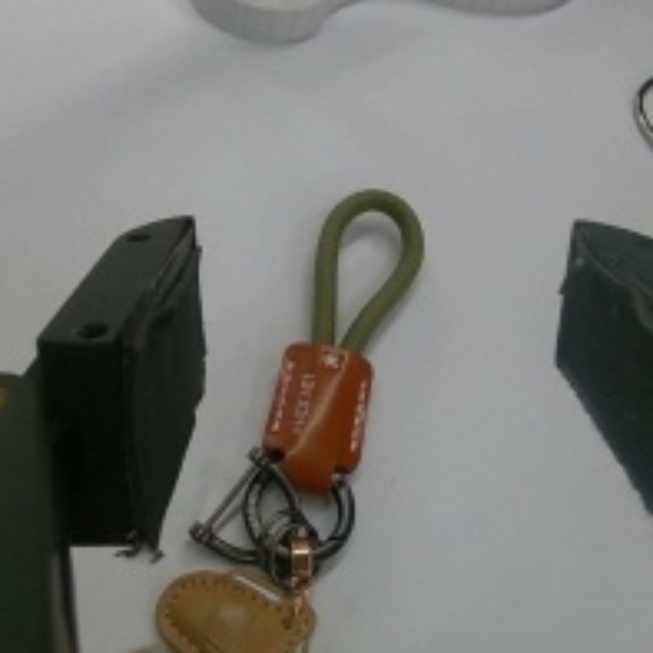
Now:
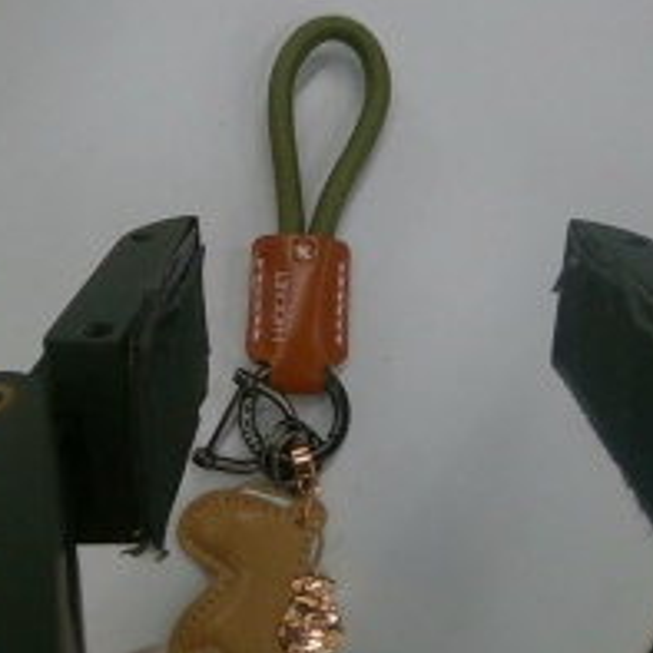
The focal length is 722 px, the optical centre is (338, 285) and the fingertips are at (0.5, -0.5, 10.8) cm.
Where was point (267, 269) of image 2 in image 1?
[295, 371]
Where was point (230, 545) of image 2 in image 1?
[210, 631]
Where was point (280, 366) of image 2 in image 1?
[293, 456]
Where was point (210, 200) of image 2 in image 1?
[251, 311]
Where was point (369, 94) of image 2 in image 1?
[405, 253]
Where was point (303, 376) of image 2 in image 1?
[314, 471]
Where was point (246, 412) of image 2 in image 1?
[252, 498]
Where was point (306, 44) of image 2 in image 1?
[353, 209]
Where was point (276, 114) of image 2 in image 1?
[323, 252]
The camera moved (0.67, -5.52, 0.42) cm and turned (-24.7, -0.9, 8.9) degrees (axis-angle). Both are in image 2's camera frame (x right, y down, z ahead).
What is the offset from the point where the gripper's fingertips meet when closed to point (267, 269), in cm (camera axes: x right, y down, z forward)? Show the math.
Same point in image 1: (295, 371)
Lens distortion: small
With the camera's turn undone = (295, 371) rotated by (24.7, 0.9, -8.9) degrees = (294, 58)
Parallax in y = 58 - 269 = -211 px
Pixels from centre = 58 - 285 = -227 px
Depth = (focal length · move down - pixels from centre · move ahead) / parallax = (722 · (-5.52) - (-227) · 0.42) / (-211) = (-3985.44 - (-95.34)) / (-211) = -3890.1 / (-211) = 18.4 cm
Right of the camera = (x - centre x) · depth / focal length = (267 - 338) · 18.4 / 722 = -1.8 cm
Down from the camera = (y - centre y) · depth / focal length = (269 - 285) · 18.4 / 722 = -0.4 cm
From the fingertips = (right, down, depth) - fingertips = (-1.8, -0.4, 18.4) - (0.5, -0.5, 10.8) = (-2.3, 0.1, 7.6) cm
Between the fingers? no
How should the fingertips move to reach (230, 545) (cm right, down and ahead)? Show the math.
Same point in image 1: (210, 631)
Lens distortion: small
With the camera's turn undone = (210, 631) rotated by (24.7, 0.9, -8.9) degrees = (261, 310)
Parallax in y = 310 - 545 = -235 px
Pixels from centre = 310 - 285 = 25 px
Depth = (focal length · move down - pixels from centre · move ahead) / parallax = (722 · (-5.52) - 25 · 0.42) / (-235) = (-3985.44 - 10.5) / (-235) = -3995.94 / (-235) = 17.0 cm
Right of the camera = (x - centre x) · depth / focal length = (230 - 338) · 17.0 / 722 = -2.5 cm
Down from the camera = (y - centre y) · depth / focal length = (545 - 285) · 17.0 / 722 = 6.1 cm
From the fingertips = (right, down, depth) - fingertips = (-2.5, 6.1, 17.0) - (0.5, -0.5, 10.8) = (-3.0, 6.6, 6.2) cm
Between the fingers? no
